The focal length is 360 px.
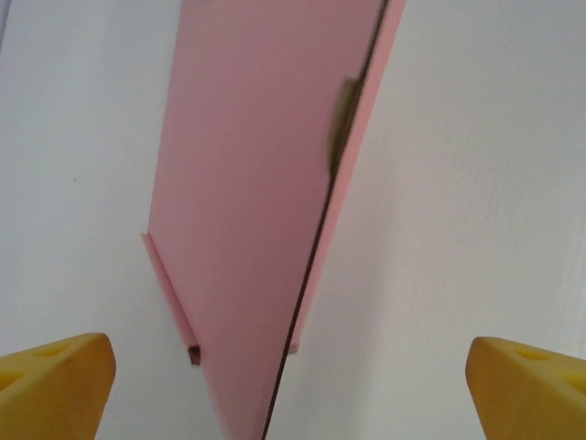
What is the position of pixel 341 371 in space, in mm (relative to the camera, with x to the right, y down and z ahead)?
(33, 96, 228)

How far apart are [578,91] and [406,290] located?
147mm

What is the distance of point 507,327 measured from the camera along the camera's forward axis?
0.647 ft

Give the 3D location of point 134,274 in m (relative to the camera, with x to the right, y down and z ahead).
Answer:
(-0.130, 0.045, 0.299)

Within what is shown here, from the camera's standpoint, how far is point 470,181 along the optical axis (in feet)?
0.699

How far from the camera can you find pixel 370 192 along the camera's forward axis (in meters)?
0.235

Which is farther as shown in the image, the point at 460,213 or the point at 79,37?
the point at 79,37

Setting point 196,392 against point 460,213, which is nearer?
point 460,213

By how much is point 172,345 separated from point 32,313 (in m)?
0.166

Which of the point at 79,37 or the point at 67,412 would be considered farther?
the point at 79,37

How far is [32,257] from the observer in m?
0.348

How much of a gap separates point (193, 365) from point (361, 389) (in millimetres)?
124

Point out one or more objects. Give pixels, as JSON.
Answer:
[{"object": "paper box", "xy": [248, 164]}]

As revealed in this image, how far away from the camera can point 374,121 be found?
9.42 inches

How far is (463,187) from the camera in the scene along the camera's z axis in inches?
8.43

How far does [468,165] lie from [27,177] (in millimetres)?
405

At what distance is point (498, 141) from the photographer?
21.0cm

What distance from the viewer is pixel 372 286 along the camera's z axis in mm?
227
